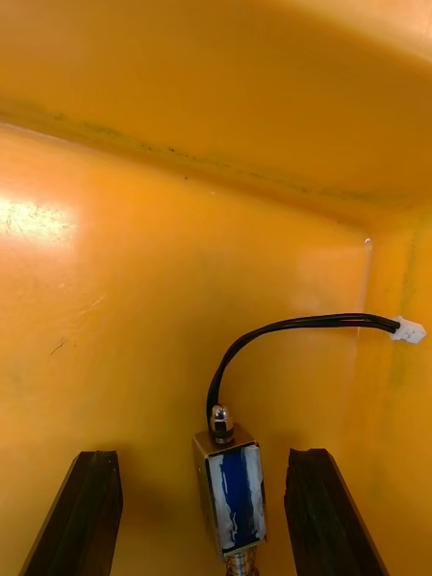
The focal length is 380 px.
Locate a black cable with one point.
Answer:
(283, 327)

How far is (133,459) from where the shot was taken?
4.28 inches

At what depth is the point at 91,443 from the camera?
10.6cm

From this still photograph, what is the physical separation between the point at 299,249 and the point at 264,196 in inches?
0.83

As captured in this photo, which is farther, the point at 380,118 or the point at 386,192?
the point at 386,192

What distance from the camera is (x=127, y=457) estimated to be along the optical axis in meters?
0.108

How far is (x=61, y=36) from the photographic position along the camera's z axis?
0.220 feet

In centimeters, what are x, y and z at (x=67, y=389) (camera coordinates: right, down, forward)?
(-4.1, 2.8, 10.4)

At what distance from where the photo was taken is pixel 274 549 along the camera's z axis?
4.73 inches

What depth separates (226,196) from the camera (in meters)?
0.118

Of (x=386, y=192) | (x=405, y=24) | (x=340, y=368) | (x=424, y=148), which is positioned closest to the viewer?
(x=405, y=24)

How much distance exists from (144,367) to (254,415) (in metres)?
0.038

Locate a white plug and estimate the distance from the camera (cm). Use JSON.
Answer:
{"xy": [406, 329], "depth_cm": 10.3}

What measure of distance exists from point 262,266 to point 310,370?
0.124ft

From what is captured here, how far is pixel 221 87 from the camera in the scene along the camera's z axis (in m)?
0.074

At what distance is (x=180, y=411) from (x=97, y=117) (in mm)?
84

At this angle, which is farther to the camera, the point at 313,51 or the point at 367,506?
the point at 367,506

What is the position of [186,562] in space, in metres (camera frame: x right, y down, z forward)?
(-0.009, 0.082, 0.112)

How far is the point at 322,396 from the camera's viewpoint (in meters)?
0.126
